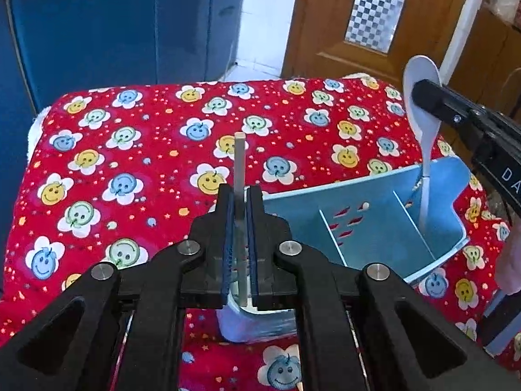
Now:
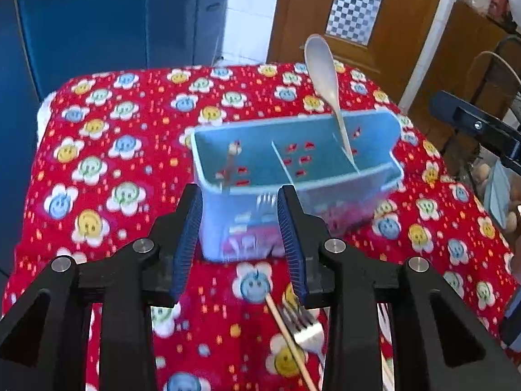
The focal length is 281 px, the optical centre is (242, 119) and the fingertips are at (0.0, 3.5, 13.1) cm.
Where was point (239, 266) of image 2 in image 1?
[266, 350]
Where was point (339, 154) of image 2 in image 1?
[404, 222]
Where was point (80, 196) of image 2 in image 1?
[67, 254]
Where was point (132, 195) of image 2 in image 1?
[131, 256]
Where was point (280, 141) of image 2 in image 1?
[328, 205]
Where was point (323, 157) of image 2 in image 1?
[380, 220]
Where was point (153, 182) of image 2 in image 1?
[156, 239]
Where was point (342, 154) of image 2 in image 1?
[408, 224]
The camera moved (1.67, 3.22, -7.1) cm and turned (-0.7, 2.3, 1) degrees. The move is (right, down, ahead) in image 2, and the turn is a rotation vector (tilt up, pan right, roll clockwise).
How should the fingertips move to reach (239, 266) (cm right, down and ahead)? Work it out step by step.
Same point in image 1: (266, 350)
Lens distortion: too large to triangulate
Depth ≈ 22.2 cm
Right of the camera ≈ -0.3 cm
Down from the camera ≈ 12.8 cm
From the fingertips = (right, down, depth) − fingertips = (-0.3, 12.8, 22.2) − (0.0, 3.5, 13.1) = (-0.3, 9.3, 9.1) cm
Between the fingers? no
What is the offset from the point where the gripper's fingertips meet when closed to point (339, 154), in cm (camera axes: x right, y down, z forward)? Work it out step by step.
Same point in image 1: (404, 222)
Lens distortion: too large to triangulate
Depth ≈ 23.7 cm
Right of the camera ≈ 8.6 cm
Down from the camera ≈ 3.0 cm
From the fingertips = (right, down, depth) − fingertips = (8.6, 3.0, 23.7) − (0.0, 3.5, 13.1) = (8.6, -0.5, 10.6) cm
Between the fingers? no
